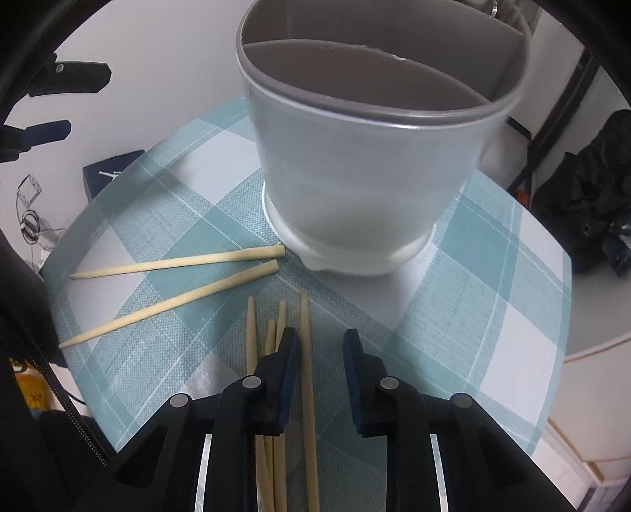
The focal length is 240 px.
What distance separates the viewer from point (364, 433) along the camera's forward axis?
6.5 cm

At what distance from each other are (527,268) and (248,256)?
0.227 meters

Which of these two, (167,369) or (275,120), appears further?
(167,369)

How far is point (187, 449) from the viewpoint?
0.167 ft

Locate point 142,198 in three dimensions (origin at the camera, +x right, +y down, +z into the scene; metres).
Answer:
(-0.154, -0.063, 0.158)

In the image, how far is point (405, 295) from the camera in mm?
142

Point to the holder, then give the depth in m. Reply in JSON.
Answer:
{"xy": [367, 166], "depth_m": 0.066}

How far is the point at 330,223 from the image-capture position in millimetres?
103

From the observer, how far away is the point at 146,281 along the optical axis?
0.131 m

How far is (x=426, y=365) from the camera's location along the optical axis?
0.410 feet

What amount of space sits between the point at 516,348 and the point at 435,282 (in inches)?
3.34

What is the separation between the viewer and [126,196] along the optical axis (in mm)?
158

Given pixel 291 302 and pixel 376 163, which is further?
pixel 291 302

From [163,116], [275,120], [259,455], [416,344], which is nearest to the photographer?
[275,120]

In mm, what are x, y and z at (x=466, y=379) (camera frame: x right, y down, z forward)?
(89, 66, 121)

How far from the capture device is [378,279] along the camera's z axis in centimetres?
14.6

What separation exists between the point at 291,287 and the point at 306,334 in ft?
0.094

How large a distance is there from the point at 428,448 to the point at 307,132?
9.5 centimetres
